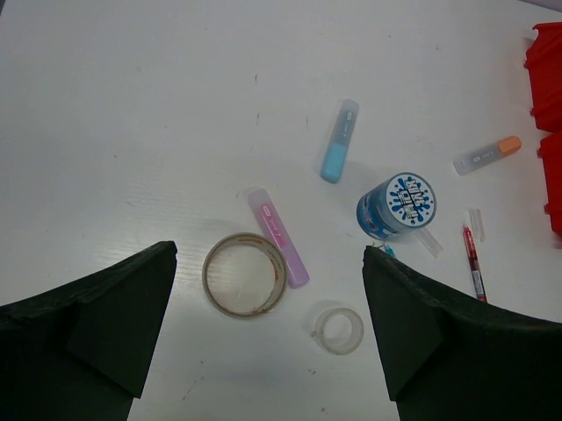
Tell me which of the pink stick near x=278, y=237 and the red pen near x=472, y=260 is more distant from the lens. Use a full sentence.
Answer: From the camera's viewpoint, the farther of the pink stick near x=278, y=237 and the red pen near x=472, y=260 is the red pen.
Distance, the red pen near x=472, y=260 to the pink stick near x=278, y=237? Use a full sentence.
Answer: The real-world distance between the red pen near x=472, y=260 and the pink stick near x=278, y=237 is approximately 26.4 cm.
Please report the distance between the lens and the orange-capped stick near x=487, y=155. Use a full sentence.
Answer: From the lens, the orange-capped stick near x=487, y=155 is about 48.3 cm away.
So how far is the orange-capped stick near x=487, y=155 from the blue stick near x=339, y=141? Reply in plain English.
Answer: Straight-line distance, the orange-capped stick near x=487, y=155 to the blue stick near x=339, y=141: 22.5 cm.
